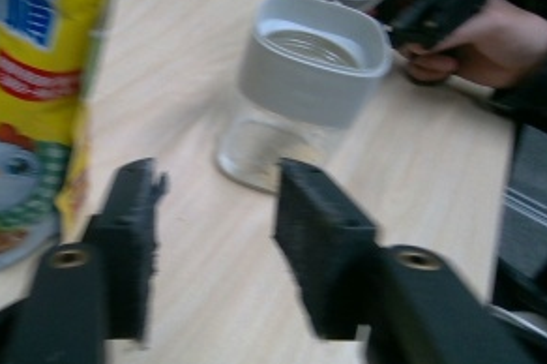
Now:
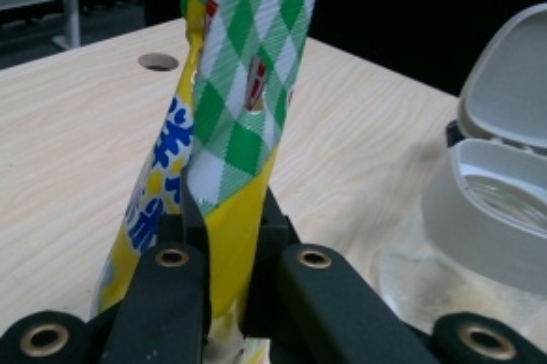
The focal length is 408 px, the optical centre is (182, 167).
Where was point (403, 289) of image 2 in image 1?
[239, 149]
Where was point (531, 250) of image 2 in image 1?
[303, 80]
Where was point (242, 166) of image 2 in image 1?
moved
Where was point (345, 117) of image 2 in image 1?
[223, 6]
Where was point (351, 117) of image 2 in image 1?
[229, 6]
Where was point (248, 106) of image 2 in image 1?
moved
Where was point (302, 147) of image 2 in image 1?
[172, 33]
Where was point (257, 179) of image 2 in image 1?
moved
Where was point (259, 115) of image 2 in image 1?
moved
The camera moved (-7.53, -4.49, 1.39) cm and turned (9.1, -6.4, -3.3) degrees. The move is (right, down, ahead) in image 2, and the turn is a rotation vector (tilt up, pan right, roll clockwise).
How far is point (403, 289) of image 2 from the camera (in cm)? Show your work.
Same point in image 1: (239, 149)
Lens distortion: small
With the camera's turn undone = (239, 149) rotated by (-9.1, 6.4, 3.3) degrees = (286, 219)
Shift in x = 286 - 403 = -117 px
Pixels from centre = 286 - 182 = 104 px
Depth = (focal length * move right - pixels from centre * move ahead) / shift = (408 * (-7.53) - 104 * 1.39) / (-117) = (-3072.24 - 144.56) / (-117) = -3216.8 / (-117) = 27.5 cm
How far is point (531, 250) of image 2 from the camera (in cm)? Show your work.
Same point in image 1: (303, 80)
Lens distortion: small
With the camera's turn undone = (303, 80) rotated by (-9.1, 6.4, 3.3) degrees = (355, 152)
Shift in x = 355 - 531 = -176 px
Pixels from centre = 355 - 182 = 173 px
Depth = (focal length * move right - pixels from centre * move ahead) / shift = (408 * (-7.53) - 173 * 1.39) / (-176) = (-3072.24 - 240.47) / (-176) = -3312.71 / (-176) = 18.8 cm
